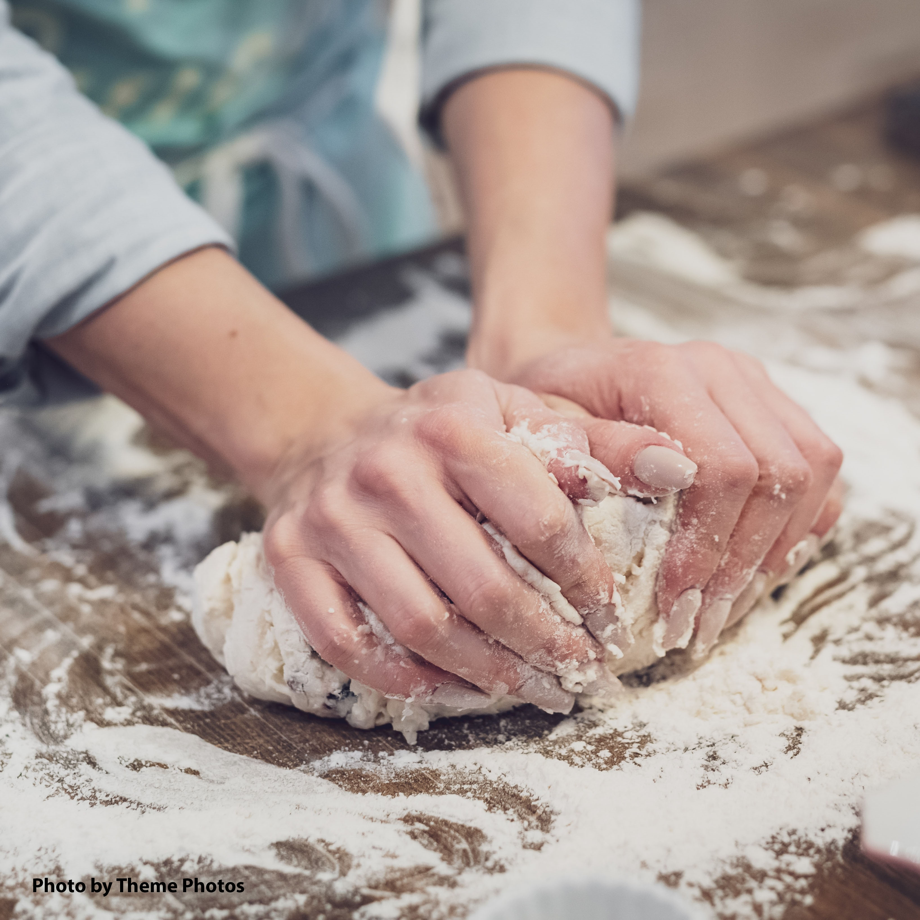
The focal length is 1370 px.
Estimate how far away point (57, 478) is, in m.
0.740
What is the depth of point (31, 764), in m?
0.566
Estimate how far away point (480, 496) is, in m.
0.539
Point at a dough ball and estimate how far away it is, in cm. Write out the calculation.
Position in the image: (328, 694)
Edges: (211, 649), (656, 580)
Span in pixels = sqrt((656 - 211)^2 + (649 - 580)^2) = 450 px
Real span: about 19.0 cm
Distance = focal length * real span / span in pixels = 1370 * 19.0 / 450 = 57.8 cm
